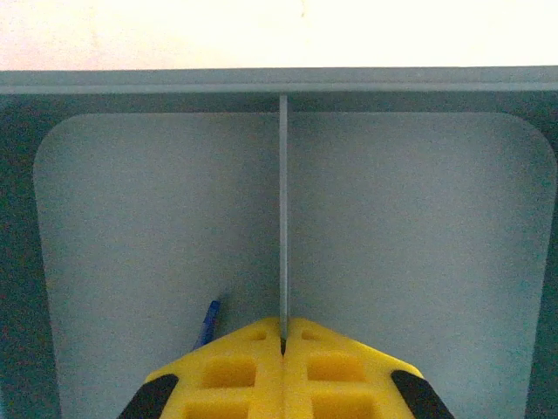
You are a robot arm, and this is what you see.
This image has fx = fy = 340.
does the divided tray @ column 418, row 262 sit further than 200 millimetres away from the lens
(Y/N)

N

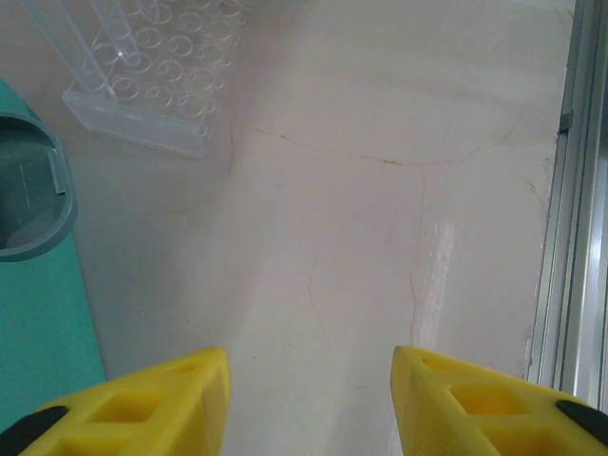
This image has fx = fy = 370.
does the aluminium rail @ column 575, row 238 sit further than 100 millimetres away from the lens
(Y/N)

Y

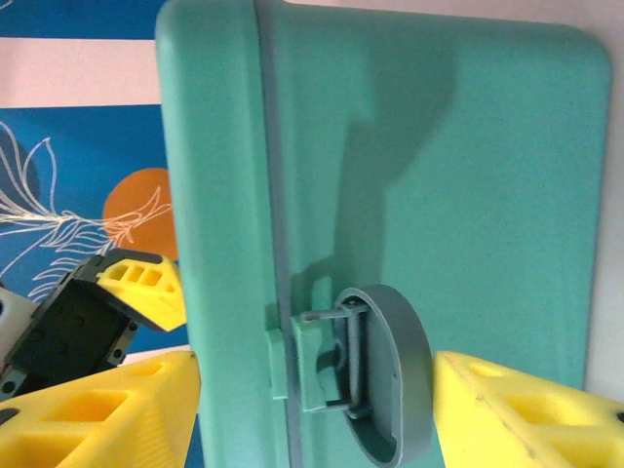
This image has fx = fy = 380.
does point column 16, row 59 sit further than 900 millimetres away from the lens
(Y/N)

N

